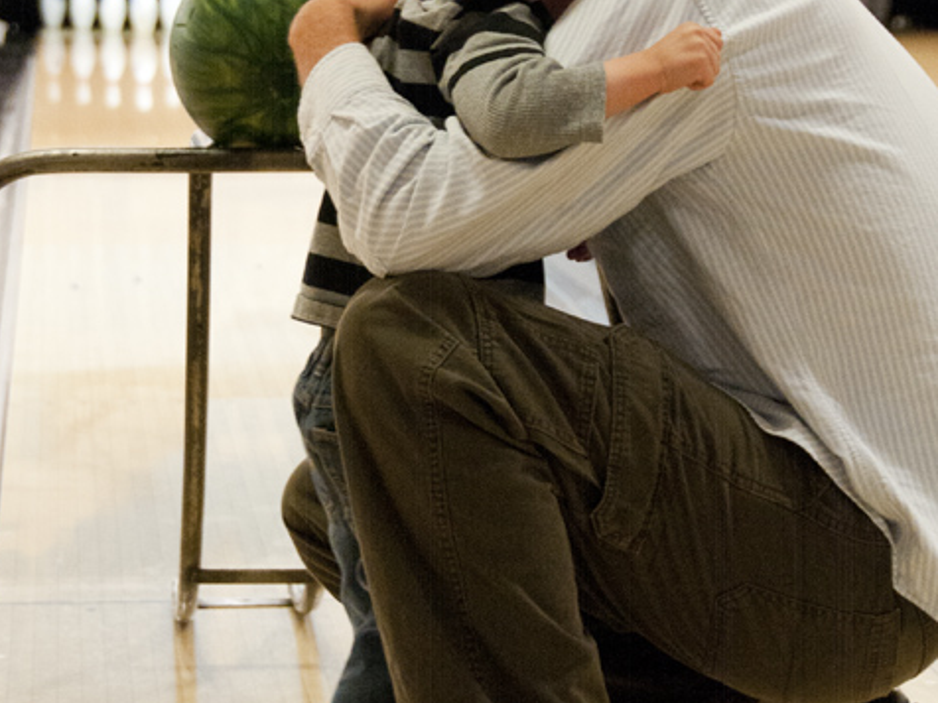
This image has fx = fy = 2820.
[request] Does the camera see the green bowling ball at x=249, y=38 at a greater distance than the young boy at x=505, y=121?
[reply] Yep.
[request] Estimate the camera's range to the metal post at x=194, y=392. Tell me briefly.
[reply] Roughly 10.7 feet.
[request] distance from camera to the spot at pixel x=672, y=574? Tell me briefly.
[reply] About 7.8 feet from the camera.
